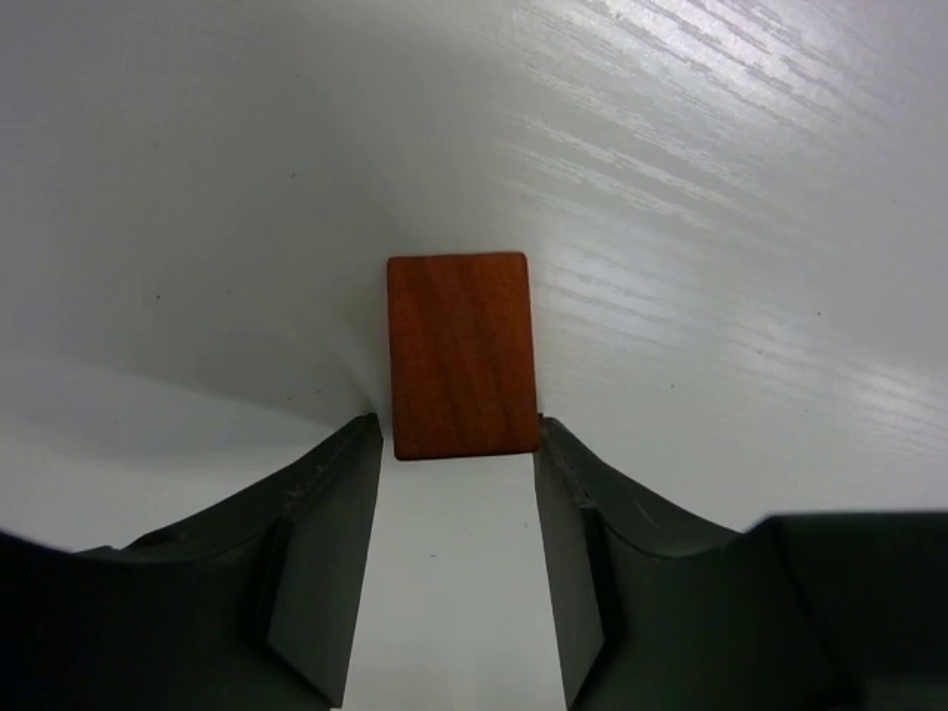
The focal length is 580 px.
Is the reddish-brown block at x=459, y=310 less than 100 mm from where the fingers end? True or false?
true

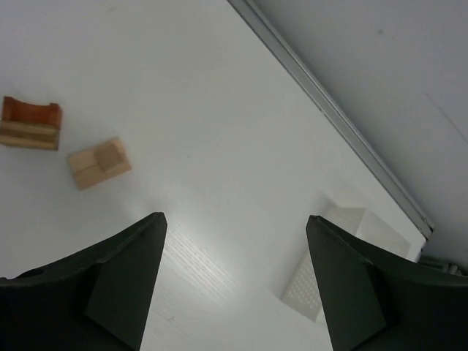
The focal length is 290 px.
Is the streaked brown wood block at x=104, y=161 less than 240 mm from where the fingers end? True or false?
false

